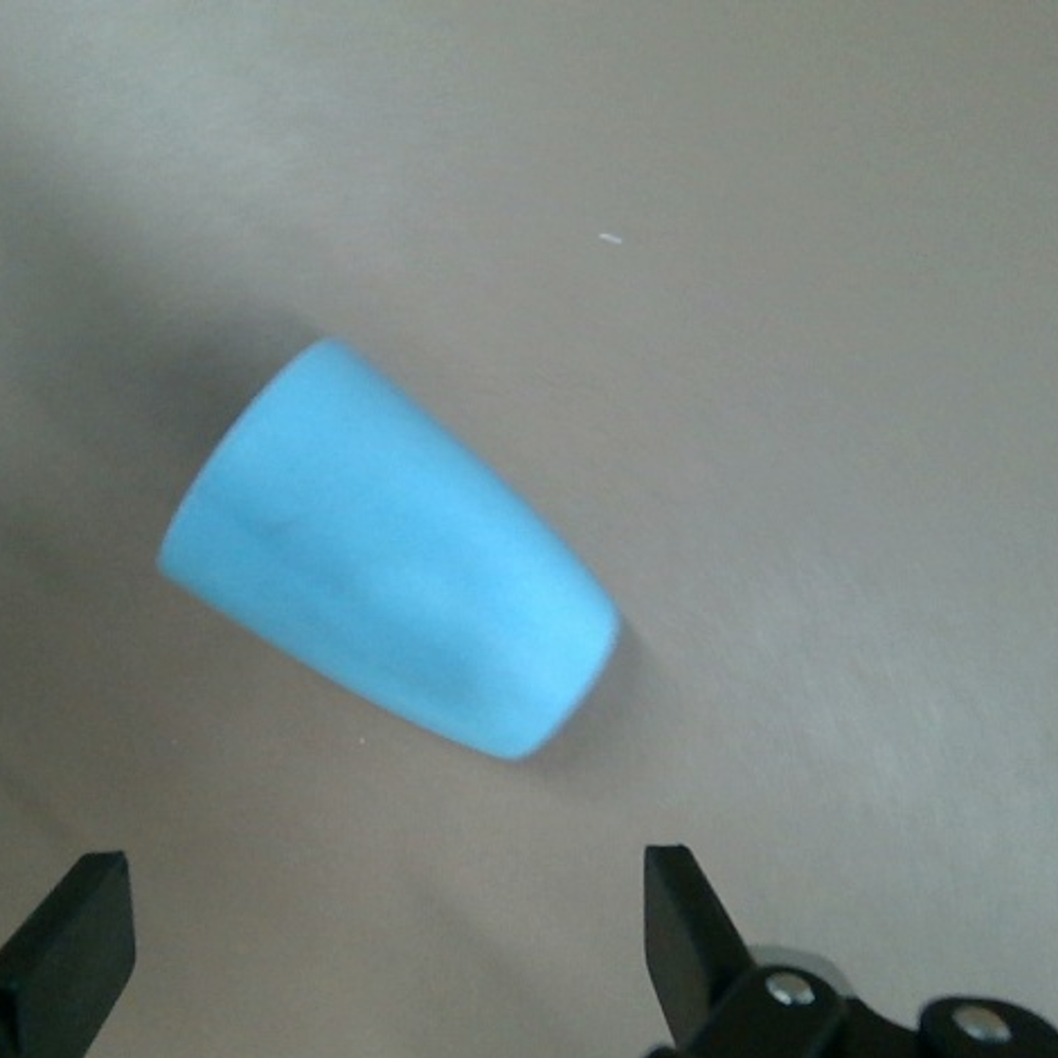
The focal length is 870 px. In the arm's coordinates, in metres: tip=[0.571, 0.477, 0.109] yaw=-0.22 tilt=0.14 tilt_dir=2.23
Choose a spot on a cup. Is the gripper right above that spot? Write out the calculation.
Cup: pixel (338, 523)
Spot straight below the gripper: (446, 730)
Offset right in the image ≈ -0.016 m
Offset up in the image ≈ 0.064 m
Image right, in the arm's axes = (cos(yaw), sin(yaw)) = (cos(-0.22), sin(-0.22)) = (0.976, -0.218)
Image up, in the arm's axes = (-sin(yaw), cos(yaw)) = (0.218, 0.976)
Move = offset right × image right + offset up × image up = -0.016 × (0.976, -0.218) + 0.064 × (0.218, 0.976) = (-0.002, 0.066) m
Goal = tip + move = (0.571, 0.477) + (-0.002, 0.066) = (0.569, 0.543) m
Distance to move = √((-0.002)² + 0.066²) = 0.066 m
Lined up (within 0.02 m)? 0.066 ≥ 0.02, so no
